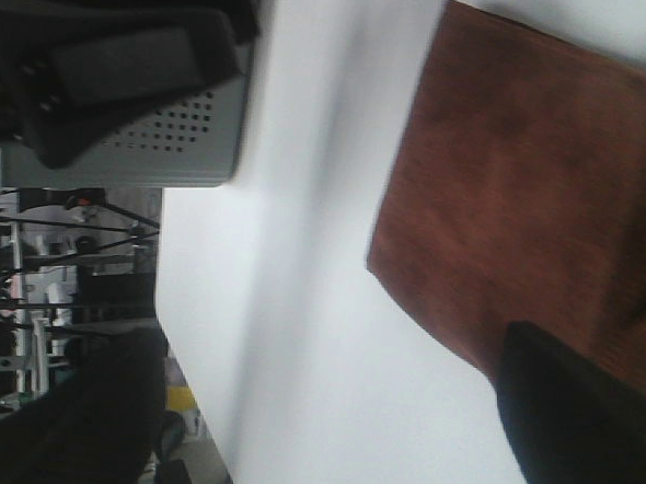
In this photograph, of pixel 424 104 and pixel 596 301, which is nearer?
pixel 596 301

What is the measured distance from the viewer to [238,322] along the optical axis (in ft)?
1.664

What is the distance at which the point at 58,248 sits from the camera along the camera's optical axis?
2.345 m

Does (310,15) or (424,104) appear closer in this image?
(424,104)

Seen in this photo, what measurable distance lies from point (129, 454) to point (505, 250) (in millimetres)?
179

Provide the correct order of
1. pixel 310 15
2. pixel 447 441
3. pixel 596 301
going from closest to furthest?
pixel 596 301, pixel 447 441, pixel 310 15

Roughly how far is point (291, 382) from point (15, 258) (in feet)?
6.656

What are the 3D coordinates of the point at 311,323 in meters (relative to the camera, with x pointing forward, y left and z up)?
(0.390, 0.008, -0.058)

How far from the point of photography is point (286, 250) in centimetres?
41.9

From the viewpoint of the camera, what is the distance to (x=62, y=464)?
7.9 centimetres

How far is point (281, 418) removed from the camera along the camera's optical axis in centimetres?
43.6

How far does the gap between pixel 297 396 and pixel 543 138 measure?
10.84 inches

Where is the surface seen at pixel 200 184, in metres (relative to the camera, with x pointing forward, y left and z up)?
(0.476, 0.106, 0.050)

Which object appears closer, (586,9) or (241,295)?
(586,9)

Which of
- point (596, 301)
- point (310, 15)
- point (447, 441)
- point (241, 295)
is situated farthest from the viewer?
point (241, 295)

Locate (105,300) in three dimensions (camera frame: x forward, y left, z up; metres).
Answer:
(2.181, 0.852, -0.229)

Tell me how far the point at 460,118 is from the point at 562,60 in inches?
2.07

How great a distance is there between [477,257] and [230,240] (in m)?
0.309

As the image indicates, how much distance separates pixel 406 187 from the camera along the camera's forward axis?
28.3cm

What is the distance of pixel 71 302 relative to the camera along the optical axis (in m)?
2.145

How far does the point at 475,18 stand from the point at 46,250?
2.404 metres

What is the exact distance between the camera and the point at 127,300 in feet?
7.266

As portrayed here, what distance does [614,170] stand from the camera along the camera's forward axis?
187 mm
